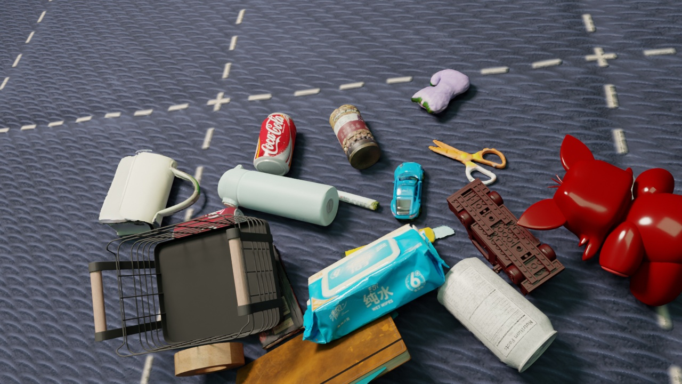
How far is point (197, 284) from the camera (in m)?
0.626
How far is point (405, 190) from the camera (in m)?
0.753
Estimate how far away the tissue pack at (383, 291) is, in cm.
66.7
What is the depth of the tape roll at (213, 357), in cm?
68.2
